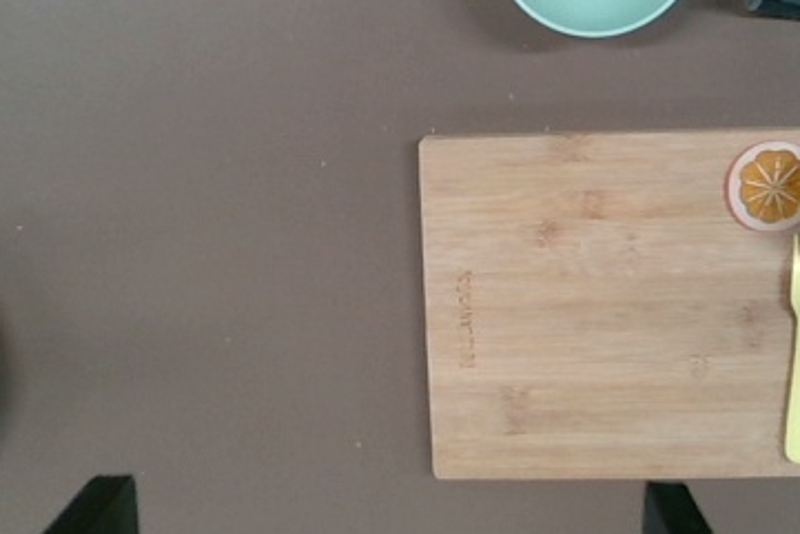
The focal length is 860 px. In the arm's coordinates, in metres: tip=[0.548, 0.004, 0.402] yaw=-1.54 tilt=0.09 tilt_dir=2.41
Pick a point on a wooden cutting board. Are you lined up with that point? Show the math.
Wooden cutting board: pixel (610, 324)
Spot straight below the gripper: (470, 171)
Error right in the picture ≈ 0.091 m
Error up in the picture ≈ -0.103 m
Picture right, in the arm's axes = (cos(yaw), sin(yaw)) = (cos(-1.54), sin(-1.54)) = (0.031, -1.000)
Picture up, in the arm's axes = (-sin(yaw), cos(yaw)) = (1.000, 0.031)
Move = error right × picture right + error up × picture up = 0.091 × (0.031, -1.000) + (-0.103) × (1.000, 0.031) = (-0.100, -0.094) m
New position = tip + move = (0.548, 0.004) + (-0.100, -0.094) = (0.448, -0.090) m
Length of the move = √((-0.100)² + (-0.094)²) = 0.137 m
Lined up (within 0.02 m)? 0.137 ≥ 0.02, so no
